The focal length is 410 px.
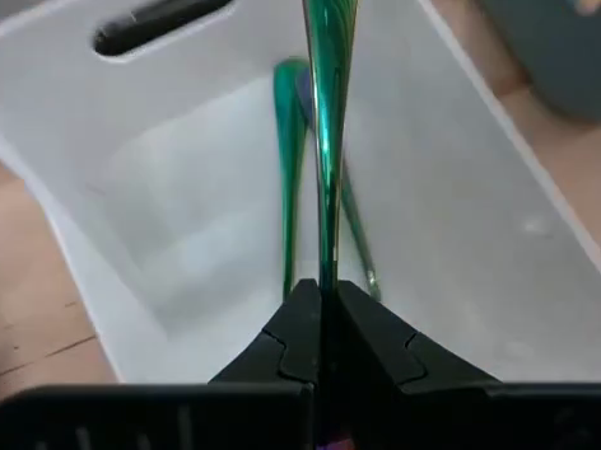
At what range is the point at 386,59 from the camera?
0.209 meters

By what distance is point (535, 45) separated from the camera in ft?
0.663

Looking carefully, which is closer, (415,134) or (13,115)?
(13,115)

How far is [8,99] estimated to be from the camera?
0.121m

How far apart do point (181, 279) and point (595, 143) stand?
211 millimetres

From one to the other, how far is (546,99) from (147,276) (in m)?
0.212

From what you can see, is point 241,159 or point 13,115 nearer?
point 13,115

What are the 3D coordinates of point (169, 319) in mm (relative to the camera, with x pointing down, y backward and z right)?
(41, -178, -57)

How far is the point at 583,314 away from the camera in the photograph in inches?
7.48

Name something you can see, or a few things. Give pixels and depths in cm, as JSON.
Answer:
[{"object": "slim iridescent green-purple utensil", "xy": [325, 123], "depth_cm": 9.3}]

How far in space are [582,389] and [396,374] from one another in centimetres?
2.8

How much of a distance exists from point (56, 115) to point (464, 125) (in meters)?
0.178

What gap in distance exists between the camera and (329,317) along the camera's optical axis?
9.0 centimetres

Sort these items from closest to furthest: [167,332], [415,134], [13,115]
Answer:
[13,115], [167,332], [415,134]

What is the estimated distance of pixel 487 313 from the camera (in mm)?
188

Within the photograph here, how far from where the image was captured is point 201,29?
146mm

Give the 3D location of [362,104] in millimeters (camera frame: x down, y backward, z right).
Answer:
(-60, -206, 30)

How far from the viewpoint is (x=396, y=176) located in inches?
7.86
